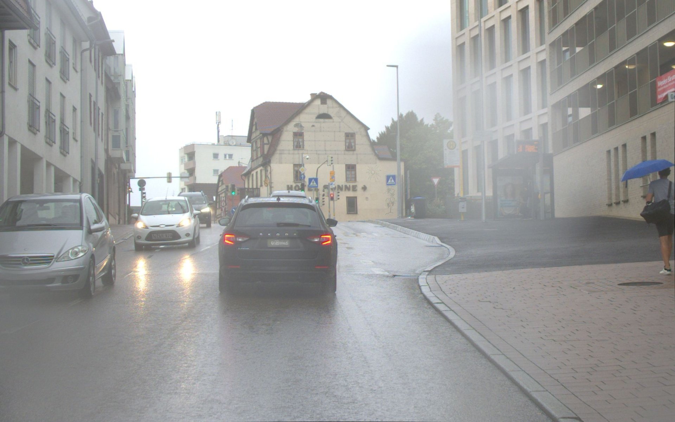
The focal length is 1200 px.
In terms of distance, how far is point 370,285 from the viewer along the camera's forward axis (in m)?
19.9

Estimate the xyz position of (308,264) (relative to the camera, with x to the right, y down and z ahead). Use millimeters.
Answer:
(-384, 814, 17010)

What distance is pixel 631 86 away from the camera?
167ft

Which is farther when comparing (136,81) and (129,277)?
(136,81)

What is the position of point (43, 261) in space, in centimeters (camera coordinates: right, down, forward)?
(-434, 81, 1792)

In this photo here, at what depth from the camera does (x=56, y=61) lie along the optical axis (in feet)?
134

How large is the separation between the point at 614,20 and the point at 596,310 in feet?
132

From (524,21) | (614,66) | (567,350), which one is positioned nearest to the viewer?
(567,350)

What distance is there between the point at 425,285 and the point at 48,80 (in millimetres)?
22382

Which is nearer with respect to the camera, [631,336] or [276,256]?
[631,336]

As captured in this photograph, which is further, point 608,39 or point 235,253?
point 608,39

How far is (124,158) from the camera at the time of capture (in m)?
65.8

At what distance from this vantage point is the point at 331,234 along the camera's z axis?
17.0 metres

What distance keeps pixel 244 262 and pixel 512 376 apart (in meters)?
7.48

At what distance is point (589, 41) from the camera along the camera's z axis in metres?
56.9

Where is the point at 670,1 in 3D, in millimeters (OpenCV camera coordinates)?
(11524, -6996, 41386)

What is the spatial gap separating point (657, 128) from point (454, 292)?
1066 inches

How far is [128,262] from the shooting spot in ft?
69.4

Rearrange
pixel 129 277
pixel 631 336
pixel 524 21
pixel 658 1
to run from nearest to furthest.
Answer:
1. pixel 631 336
2. pixel 129 277
3. pixel 658 1
4. pixel 524 21

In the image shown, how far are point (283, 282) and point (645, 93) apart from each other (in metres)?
30.0

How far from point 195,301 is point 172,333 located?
13.0 ft

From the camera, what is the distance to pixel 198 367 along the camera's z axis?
1062 cm

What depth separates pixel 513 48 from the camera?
77.9 m
